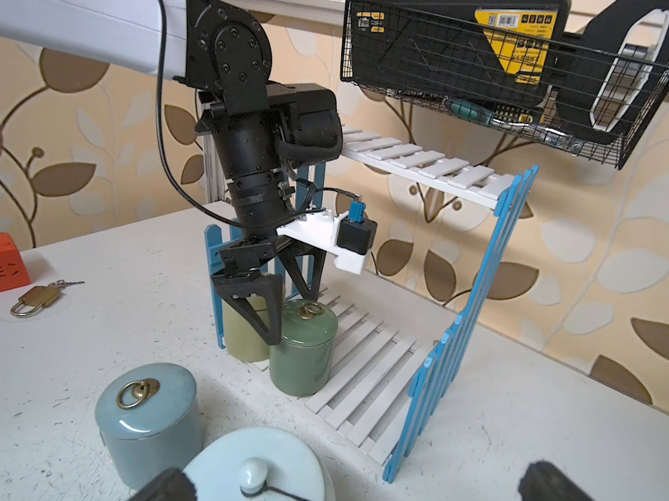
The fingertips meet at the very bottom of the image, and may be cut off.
| claw tip to the grey-blue canister at column 147, row 409 distance | 27 centimeters |
| the green canister at column 301, row 355 forward offset from the fingertips along the gripper's pointing direction | 26 centimeters |
| the green canister at column 301, row 355 offset left or right of the gripper | 6 centimeters to the left |
